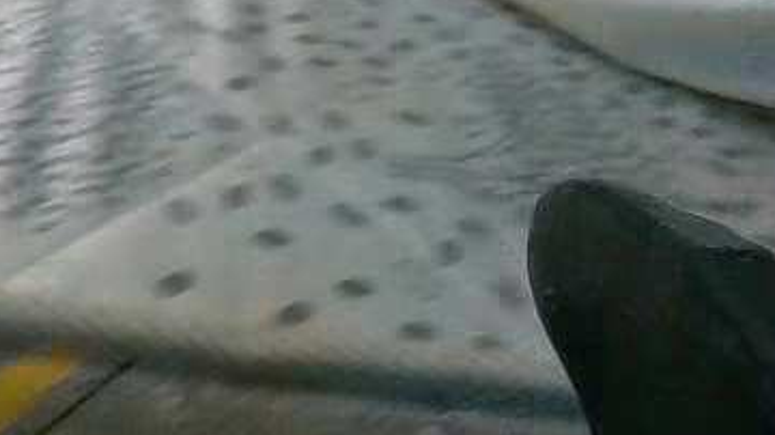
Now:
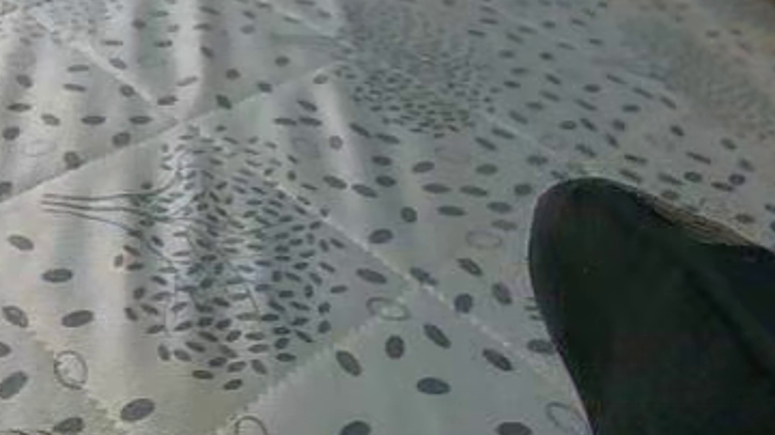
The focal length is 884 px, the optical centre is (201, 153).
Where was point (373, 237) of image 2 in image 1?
[231, 84]
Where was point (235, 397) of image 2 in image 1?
[45, 240]
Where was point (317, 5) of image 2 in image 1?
out of view
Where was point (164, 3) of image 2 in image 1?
out of view
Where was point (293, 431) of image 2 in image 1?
[105, 280]
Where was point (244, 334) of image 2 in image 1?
[68, 176]
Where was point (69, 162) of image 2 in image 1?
out of view
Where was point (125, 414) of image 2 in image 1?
out of view
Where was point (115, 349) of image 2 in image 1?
out of view
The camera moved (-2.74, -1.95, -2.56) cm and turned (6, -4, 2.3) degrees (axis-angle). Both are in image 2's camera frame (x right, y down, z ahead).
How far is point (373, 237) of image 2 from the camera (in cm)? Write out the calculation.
In image 1: (231, 84)
Lens distortion: small
Without the rotation = (231, 84) rotated by (-6, 4, -2.3) degrees = (292, 174)
Disparity in x = 292 - 373 = -81 px
Pixels from centre = 292 - 201 = 91 px
Depth = (focal length * move right - pixels from centre * move ahead) / disparity = (884 * (-2.74) - 91 * (-2.56)) / (-81) = (-2422.16 - (-232.96)) / (-81) = -2189.2 / (-81) = 27.0 cm
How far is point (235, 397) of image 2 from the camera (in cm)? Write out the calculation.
In image 1: (45, 240)
Lens distortion: small
Without the rotation = (45, 240) rotated by (-6, 4, -2.3) degrees = (111, 339)
Disparity in x = 111 - 235 = -124 px
Pixels from centre = 111 - 201 = -90 px
Depth = (focal length * move right - pixels from centre * move ahead) / disparity = (884 * (-2.74) - (-90) * (-2.56)) / (-124) = (-2422.16 - 230.4) / (-124) = -2652.56 / (-124) = 21.4 cm
